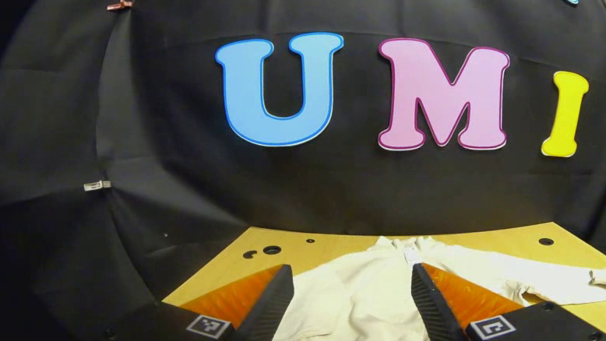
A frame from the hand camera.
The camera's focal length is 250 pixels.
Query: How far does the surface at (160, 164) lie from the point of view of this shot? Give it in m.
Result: The camera sees the surface at (160, 164) at a depth of 0.749 meters.
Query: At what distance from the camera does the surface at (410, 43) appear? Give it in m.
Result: The scene depth at the surface at (410, 43) is 0.472 meters.
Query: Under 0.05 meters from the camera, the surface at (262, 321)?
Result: Nope.
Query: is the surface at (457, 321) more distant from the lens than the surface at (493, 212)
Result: Nope.
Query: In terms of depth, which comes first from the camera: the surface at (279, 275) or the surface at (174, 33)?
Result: In the depth comparison of the surface at (279, 275) and the surface at (174, 33), the closer one is the surface at (279, 275).
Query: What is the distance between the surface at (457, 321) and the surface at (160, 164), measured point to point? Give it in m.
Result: A string stretched from the surface at (457, 321) to the surface at (160, 164) would measure 0.874 meters.
